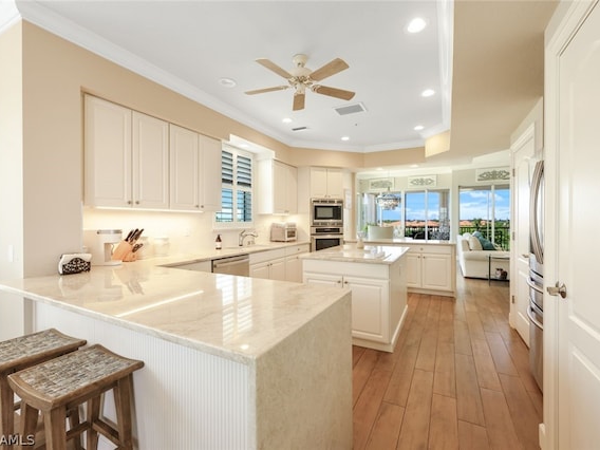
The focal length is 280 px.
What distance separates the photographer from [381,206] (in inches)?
346

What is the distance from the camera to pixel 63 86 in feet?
7.04

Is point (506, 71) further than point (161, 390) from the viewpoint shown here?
Yes

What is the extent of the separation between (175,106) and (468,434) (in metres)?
3.80

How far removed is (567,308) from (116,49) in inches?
145

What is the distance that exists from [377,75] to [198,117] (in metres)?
2.12

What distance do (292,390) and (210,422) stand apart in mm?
321

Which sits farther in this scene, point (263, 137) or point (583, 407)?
point (263, 137)

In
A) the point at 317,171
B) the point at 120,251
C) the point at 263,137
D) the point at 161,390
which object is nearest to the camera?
the point at 161,390

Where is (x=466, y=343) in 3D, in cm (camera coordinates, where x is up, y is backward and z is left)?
(-126, -300, -177)

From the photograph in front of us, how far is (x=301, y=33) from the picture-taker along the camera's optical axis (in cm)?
231

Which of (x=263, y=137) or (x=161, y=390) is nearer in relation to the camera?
(x=161, y=390)

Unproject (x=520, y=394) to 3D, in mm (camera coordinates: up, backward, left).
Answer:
(-1273, -2124, -1655)

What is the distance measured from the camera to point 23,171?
1.94 meters

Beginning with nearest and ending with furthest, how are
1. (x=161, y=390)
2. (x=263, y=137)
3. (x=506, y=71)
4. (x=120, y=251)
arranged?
(x=161, y=390)
(x=506, y=71)
(x=120, y=251)
(x=263, y=137)

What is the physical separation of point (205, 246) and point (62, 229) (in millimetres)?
1832

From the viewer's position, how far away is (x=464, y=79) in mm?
2224

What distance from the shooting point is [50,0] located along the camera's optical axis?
195 cm

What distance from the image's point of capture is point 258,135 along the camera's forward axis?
4478 millimetres

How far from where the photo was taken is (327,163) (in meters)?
5.73

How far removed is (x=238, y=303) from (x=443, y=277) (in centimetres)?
447

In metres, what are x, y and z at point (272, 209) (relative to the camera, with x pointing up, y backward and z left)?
(0.28, -4.96, 0.50)

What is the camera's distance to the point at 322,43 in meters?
2.44
